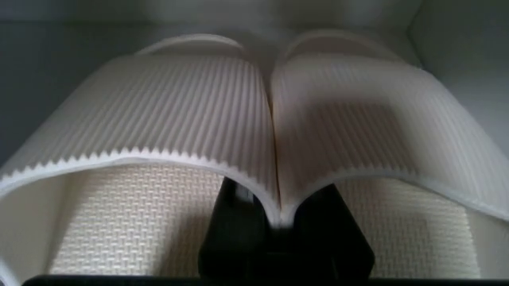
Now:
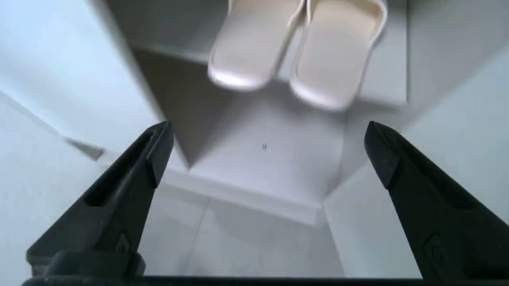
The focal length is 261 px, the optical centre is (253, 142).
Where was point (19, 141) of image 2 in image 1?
out of view
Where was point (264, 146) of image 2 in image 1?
out of view
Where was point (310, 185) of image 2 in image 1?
out of view
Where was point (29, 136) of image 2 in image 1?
out of view
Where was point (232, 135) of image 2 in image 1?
out of view
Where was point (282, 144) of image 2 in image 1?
out of view
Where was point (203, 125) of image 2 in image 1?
out of view
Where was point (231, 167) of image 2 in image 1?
out of view
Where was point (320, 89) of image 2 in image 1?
out of view
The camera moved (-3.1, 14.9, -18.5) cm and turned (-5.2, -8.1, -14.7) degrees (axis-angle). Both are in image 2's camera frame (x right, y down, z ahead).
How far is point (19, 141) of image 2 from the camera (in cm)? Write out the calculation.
Same point in image 1: out of view, so can't triangulate
Depth by eye ≈ 62.1 cm
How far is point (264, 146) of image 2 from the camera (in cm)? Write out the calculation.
Same point in image 1: out of view, so can't triangulate
Depth by eye ≈ 45.5 cm
